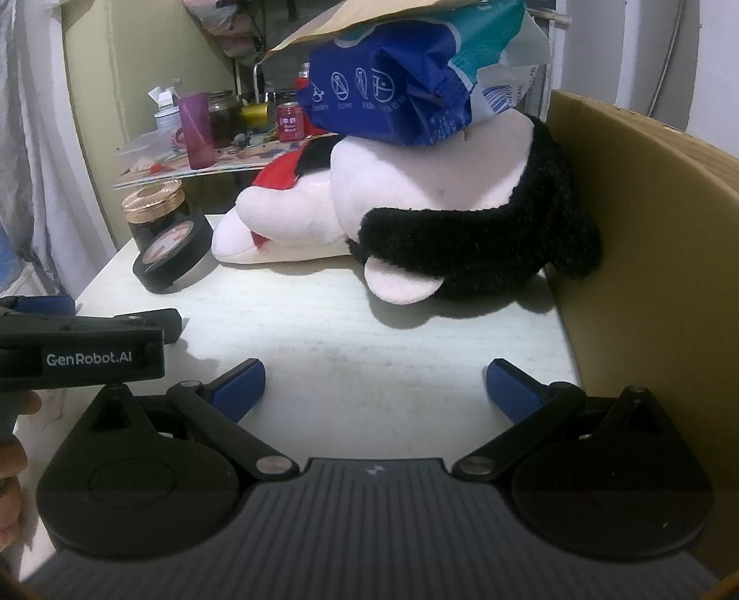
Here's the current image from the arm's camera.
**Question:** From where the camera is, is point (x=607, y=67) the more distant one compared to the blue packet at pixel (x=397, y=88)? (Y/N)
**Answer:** Y.

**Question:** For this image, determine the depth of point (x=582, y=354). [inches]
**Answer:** About 5.4 in.

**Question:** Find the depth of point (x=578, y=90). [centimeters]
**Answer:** About 142.7 cm.

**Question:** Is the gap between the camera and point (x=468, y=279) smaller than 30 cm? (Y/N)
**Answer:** Y.

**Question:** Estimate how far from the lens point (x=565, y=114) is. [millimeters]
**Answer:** About 151 mm.

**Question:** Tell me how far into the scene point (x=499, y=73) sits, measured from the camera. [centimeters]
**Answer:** About 10.4 cm.

